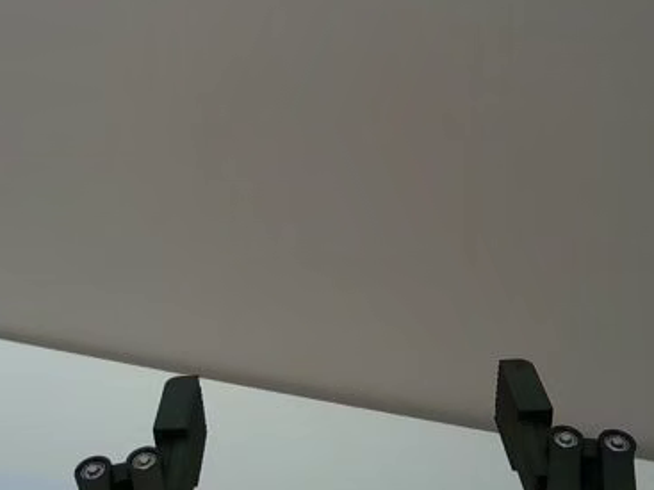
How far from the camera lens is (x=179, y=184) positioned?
0.430 metres

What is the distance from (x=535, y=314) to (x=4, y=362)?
359 millimetres

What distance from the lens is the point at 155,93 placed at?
0.405m

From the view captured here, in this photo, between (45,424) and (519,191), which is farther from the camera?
(45,424)

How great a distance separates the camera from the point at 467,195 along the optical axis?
0.377m

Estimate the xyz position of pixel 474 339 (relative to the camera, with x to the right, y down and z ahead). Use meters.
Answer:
(0.088, 0.055, 0.418)

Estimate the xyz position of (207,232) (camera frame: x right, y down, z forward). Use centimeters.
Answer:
(-7.4, -0.8, 44.0)

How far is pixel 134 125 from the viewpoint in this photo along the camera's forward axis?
42.0cm

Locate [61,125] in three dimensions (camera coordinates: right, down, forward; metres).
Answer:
(-0.166, -0.075, 0.436)

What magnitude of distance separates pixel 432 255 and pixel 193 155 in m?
0.152

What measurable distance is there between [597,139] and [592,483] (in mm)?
240

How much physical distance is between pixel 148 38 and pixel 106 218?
0.128 m

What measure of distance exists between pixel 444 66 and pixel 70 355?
1.089ft

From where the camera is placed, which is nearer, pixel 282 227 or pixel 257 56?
pixel 257 56

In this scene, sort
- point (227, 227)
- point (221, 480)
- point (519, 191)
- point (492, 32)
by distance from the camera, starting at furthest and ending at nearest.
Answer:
point (227, 227)
point (221, 480)
point (519, 191)
point (492, 32)

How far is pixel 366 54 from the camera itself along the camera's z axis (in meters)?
0.358

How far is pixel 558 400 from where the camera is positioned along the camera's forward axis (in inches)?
16.54

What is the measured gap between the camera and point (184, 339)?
48.6 centimetres

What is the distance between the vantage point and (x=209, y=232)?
0.440 meters

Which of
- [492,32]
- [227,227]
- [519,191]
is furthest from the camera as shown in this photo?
[227,227]

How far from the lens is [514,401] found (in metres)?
0.156

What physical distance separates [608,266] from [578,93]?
3.79 inches

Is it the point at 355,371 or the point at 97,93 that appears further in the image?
the point at 355,371
